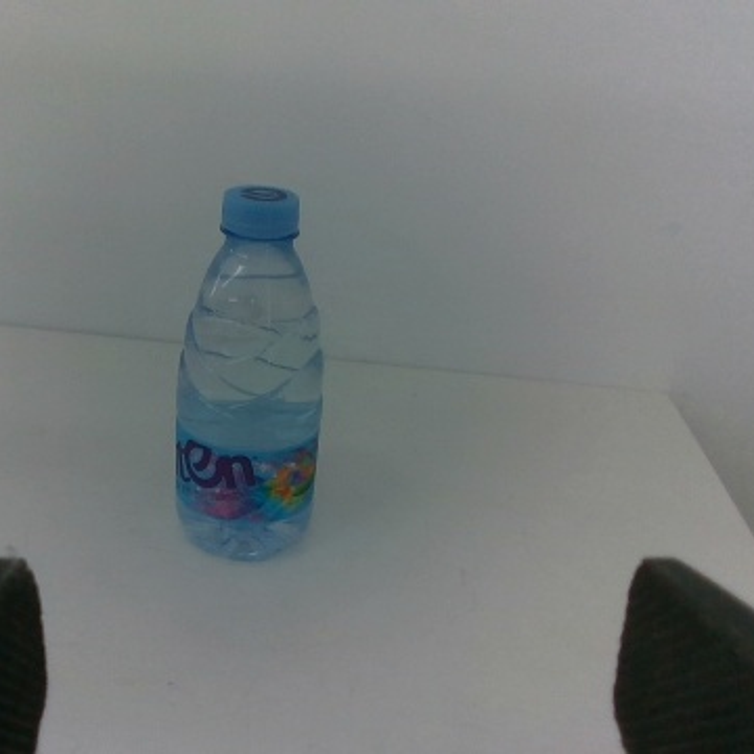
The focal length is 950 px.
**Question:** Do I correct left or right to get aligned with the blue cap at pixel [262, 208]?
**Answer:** left

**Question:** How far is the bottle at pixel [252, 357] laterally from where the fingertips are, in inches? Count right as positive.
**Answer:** -0.8

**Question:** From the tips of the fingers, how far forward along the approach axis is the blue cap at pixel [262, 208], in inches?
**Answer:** 10.9

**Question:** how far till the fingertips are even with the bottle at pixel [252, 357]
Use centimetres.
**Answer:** 27.4

